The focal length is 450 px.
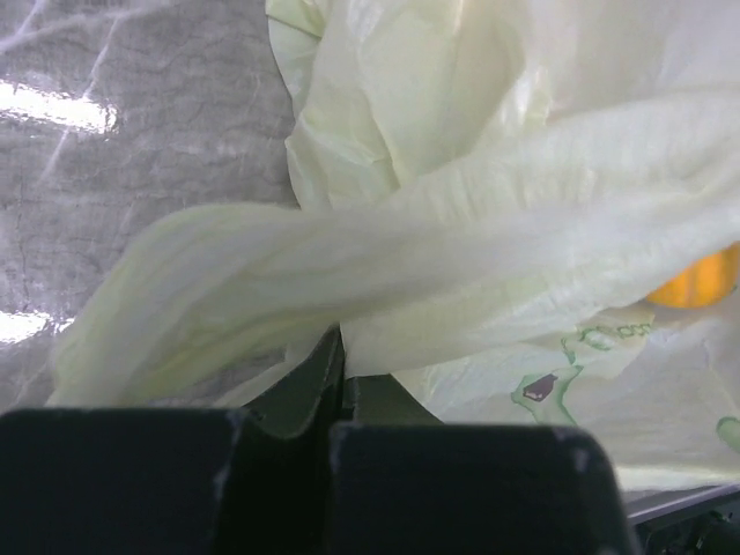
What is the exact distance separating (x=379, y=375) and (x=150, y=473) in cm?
7.2

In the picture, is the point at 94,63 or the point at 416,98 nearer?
the point at 94,63

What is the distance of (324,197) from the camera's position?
0.595ft

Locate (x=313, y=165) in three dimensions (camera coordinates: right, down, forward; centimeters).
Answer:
(-2.2, -4.6, 18.1)

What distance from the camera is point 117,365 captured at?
0.533 feet

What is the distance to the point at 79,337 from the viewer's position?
0.16m

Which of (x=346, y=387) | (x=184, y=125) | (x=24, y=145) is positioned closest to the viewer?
(x=346, y=387)

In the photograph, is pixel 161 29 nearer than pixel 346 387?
No

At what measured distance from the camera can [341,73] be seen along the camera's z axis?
18.1cm

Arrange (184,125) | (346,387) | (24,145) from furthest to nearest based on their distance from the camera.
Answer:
(184,125) → (24,145) → (346,387)

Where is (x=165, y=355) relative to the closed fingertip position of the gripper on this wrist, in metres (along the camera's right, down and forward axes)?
(-0.070, 0.010, 0.019)

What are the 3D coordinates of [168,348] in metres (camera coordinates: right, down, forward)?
(-0.074, 0.025, 0.168)

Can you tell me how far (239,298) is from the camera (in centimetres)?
16.4

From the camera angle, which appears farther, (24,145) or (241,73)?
(241,73)

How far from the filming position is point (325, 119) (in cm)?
18.2

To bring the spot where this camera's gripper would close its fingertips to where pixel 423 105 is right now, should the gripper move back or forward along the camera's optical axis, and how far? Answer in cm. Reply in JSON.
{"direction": "forward", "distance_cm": 3.7}

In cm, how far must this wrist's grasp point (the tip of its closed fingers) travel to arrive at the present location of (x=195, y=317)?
5.9

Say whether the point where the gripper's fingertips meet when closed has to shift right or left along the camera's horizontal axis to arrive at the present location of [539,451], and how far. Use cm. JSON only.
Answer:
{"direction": "right", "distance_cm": 1.8}

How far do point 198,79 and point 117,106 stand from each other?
30 mm

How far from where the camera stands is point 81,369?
6.25 inches

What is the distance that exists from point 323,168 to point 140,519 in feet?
0.53

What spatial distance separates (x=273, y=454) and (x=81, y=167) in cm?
15.0

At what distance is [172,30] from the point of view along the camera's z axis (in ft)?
0.52

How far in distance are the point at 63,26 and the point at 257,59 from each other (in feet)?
0.21

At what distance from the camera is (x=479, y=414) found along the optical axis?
8.63 inches

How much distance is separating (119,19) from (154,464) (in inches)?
6.74

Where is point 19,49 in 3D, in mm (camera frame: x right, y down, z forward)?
(-109, -72, 140)
